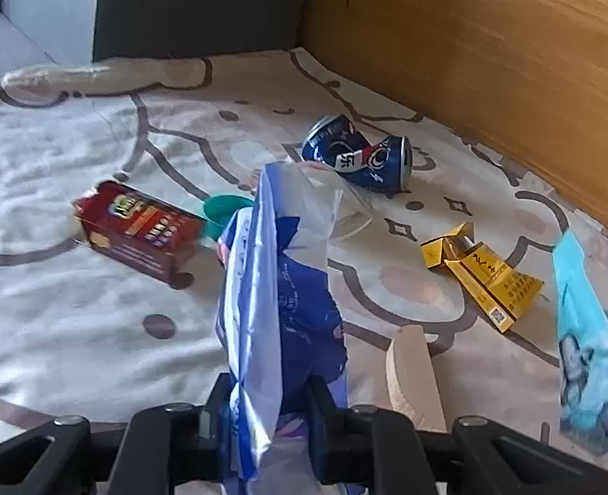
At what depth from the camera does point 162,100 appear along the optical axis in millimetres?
570

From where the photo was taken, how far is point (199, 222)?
0.350 m

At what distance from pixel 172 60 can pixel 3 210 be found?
384 mm

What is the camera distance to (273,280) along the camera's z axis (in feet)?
0.422

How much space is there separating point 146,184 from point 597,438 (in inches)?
14.96

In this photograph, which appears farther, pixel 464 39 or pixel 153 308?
pixel 464 39

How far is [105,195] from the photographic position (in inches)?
13.34

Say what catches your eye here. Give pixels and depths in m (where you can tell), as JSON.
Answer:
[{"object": "yellow carton", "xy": [486, 274], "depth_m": 0.363}, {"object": "wooden block", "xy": [415, 378], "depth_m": 0.287}, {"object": "red box", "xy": [140, 230], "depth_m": 0.322}, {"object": "wooden wall", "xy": [576, 48], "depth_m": 0.498}, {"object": "green lid", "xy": [227, 210]}, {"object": "crushed blue can", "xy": [358, 163], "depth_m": 0.472}]

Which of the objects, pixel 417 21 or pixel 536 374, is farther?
pixel 417 21

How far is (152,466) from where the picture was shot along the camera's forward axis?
0.075 meters

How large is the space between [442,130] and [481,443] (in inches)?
24.27

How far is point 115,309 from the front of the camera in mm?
287

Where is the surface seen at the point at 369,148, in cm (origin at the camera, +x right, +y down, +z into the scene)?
(6.3, -9.4, 46.5)

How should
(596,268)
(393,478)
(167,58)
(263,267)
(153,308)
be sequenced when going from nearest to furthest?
(393,478), (263,267), (153,308), (596,268), (167,58)

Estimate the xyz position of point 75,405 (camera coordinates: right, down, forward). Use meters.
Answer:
(-0.114, 0.079, 0.224)

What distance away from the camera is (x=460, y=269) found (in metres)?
0.372

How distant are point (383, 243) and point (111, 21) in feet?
1.454

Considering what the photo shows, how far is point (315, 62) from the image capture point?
2.569ft
